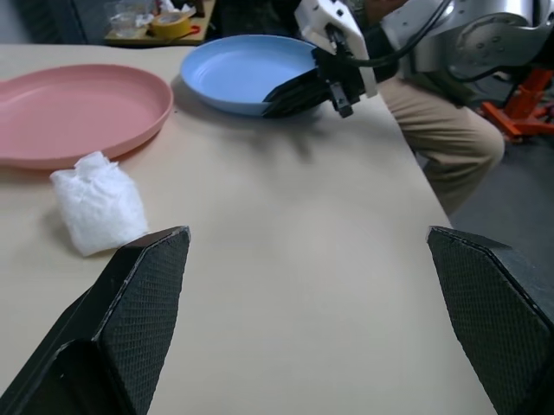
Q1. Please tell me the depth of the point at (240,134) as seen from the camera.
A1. 33.4 cm

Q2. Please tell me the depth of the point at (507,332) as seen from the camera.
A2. 6.5 cm

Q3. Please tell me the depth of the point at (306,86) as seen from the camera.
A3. 33.1 cm

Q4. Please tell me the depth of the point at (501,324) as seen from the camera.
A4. 6.7 cm

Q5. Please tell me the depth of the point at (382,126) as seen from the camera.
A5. 34.9 cm

